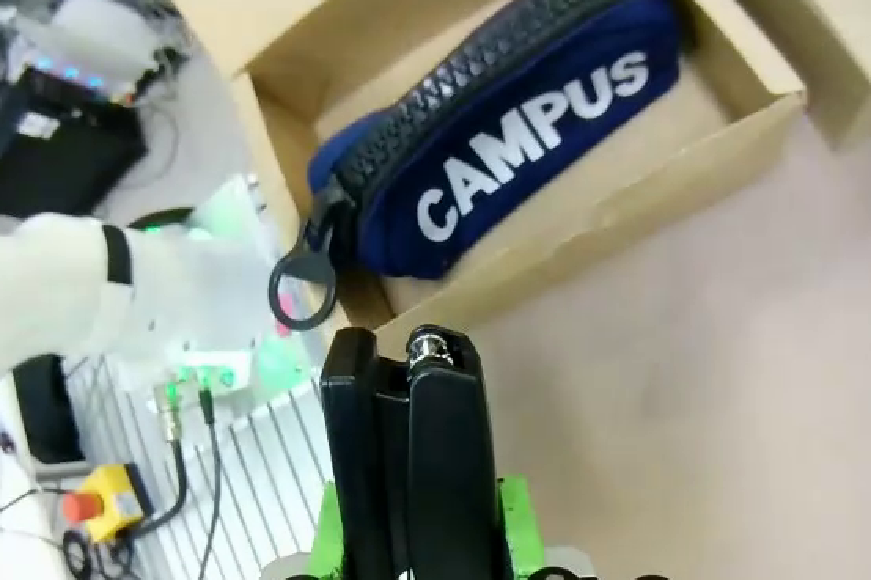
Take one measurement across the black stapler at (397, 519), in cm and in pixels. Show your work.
True size ≈ 3.3 cm
Edges: (344, 527), (496, 505)
Size in pixels = √((496 − 344)² + (527 − 505)²) = 154 px
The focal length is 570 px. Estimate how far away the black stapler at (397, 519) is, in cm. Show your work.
Depth = focal length × true size ÷ size in pixels = 570 × 3.3 ÷ 154 = 12.2 cm
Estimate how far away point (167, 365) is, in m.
0.501
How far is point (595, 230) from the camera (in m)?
0.226
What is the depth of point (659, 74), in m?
0.250
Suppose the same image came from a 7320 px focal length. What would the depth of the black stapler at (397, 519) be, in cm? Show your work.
Depth = focal length × true size ÷ size in pixels = 7320 × 3.3 ÷ 154 = 156.9 cm
